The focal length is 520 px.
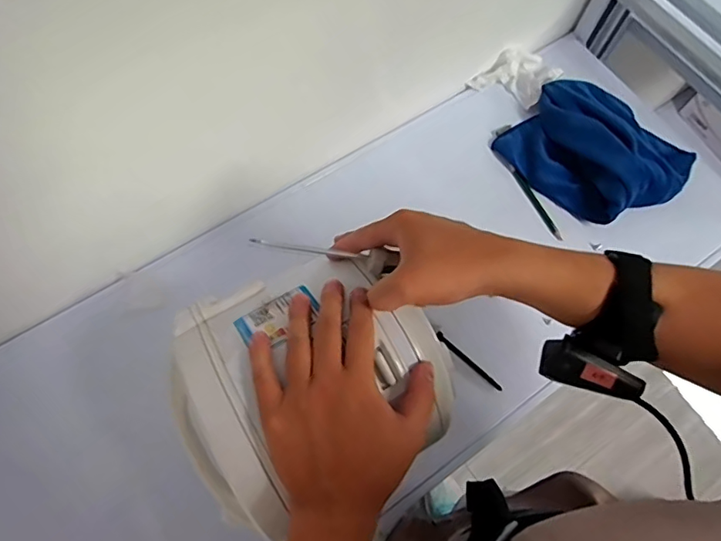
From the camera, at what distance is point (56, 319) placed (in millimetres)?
607

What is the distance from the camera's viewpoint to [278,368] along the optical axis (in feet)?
1.295

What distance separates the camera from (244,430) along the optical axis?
382 mm

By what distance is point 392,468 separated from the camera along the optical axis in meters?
0.365

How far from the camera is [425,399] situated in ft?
1.278

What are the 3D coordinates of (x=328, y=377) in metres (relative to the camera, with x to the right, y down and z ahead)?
(-0.023, 0.076, 0.371)

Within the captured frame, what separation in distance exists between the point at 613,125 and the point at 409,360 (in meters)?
0.492

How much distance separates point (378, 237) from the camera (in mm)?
418

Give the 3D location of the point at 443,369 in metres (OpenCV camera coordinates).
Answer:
(0.071, 0.084, 0.445)

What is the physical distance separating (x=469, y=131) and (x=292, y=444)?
546mm

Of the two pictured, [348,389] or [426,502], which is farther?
[426,502]

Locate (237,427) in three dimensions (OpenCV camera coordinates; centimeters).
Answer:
(-9.0, 11.4, 38.2)

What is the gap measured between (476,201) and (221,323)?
0.433m

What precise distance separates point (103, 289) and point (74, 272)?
37 millimetres

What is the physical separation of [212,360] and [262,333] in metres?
0.043

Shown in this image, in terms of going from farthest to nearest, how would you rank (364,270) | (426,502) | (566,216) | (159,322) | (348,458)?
(426,502) > (566,216) > (159,322) > (364,270) > (348,458)

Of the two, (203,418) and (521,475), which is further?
(521,475)

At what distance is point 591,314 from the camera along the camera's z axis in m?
0.369

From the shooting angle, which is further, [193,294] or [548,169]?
[548,169]

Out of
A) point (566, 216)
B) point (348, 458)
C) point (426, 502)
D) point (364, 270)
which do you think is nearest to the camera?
point (348, 458)

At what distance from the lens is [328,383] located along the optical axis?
14.54 inches

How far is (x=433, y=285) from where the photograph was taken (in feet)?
1.222

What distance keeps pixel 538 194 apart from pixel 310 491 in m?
0.530
